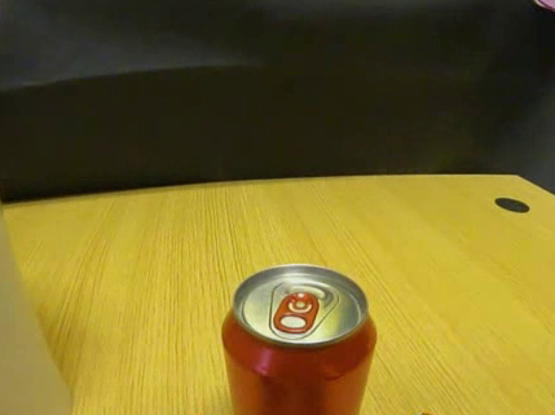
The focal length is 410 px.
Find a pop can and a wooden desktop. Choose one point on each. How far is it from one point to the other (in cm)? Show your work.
Pop can: at (299, 374), depth ≈ 13.8 cm
Wooden desktop: at (532, 303), depth ≈ 33.1 cm
Gap in the image plane ≈ 19.4 cm
Depth gap = 33.1 − 13.8 = 19.3 cm
Total distance = √(gap in the image plane² + depth gap²) = √(19.4² + 19.3²) = 27.4 cm
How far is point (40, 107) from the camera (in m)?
0.37
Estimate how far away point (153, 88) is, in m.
0.42
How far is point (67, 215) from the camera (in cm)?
43.6
